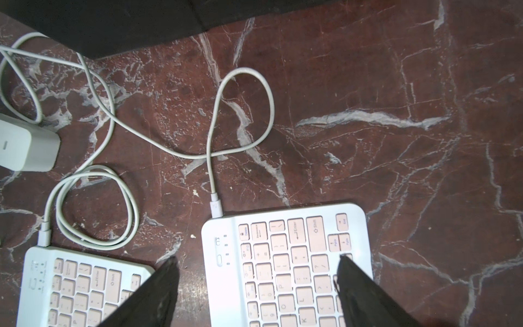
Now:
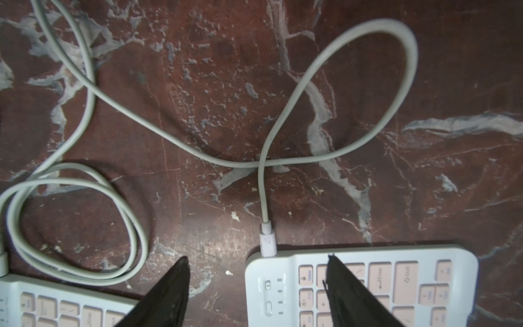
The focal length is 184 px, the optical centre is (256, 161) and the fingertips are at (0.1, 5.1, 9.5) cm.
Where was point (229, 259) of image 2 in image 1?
[192, 225]
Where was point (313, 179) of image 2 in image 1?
[244, 162]
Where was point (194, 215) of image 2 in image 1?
[169, 194]
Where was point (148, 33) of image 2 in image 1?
[144, 87]
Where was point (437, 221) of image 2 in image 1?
[332, 186]
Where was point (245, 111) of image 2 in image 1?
[198, 124]
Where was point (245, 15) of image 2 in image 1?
[196, 72]
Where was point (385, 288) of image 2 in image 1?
[301, 238]
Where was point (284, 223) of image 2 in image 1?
[228, 195]
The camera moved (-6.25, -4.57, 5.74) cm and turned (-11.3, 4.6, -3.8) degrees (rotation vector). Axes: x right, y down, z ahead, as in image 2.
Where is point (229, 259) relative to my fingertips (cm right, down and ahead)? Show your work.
In image 1: (192, 225)
Lens distortion: small
With the camera's turn undone = (192, 225) rotated by (11.3, -4.6, 3.8) degrees = (175, 183)
Shift in y = 183 − 259 = -76 px
Pixels from centre = 183 − 161 = 22 px
Depth = (focal length × move down − pixels from centre × move ahead) / shift = (184 × (-4.57) − 22 × 5.74) / (-76) = (-840.88 − 126.28) / (-76) = -967.16 / (-76) = 12.7 cm
Right of the camera ≈ -1.9 cm
Down from the camera ≈ 6.3 cm
From the fingertips = (right, down, depth) − fingertips = (-1.9, 6.3, 12.7) − (0.1, 5.1, 9.5) = (-2.0, 1.2, 3.2) cm
Between the fingers? no
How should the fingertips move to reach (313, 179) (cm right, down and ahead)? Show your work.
In image 1: (244, 162)
Lens distortion: small
With the camera's turn undone = (244, 162) rotated by (11.3, -4.6, 3.8) degrees = (230, 124)
Shift in x = 230 − 313 = -83 px
Pixels from centre = 230 − 256 = -26 px
Depth = (focal length × move right − pixels from centre × move ahead) / shift = (184 × (-6.25) − (-26) × 5.74) / (-83) = (-1150 − (-149.24)) / (-83) = -1000.76 / (-83) = 12.1 cm
Right of the camera = (x − centre x) × depth / focal length = (313 − 256) × 12.1 / 184 = 3.7 cm
Down from the camera = (y − centre y) × depth / focal length = (179 − 161) × 12.1 / 184 = 1.2 cm
From the fingertips = (right, down, depth) − fingertips = (3.7, 1.2, 12.1) − (0.1, 5.1, 9.5) = (3.6, -3.9, 2.6) cm
Between the fingers? no
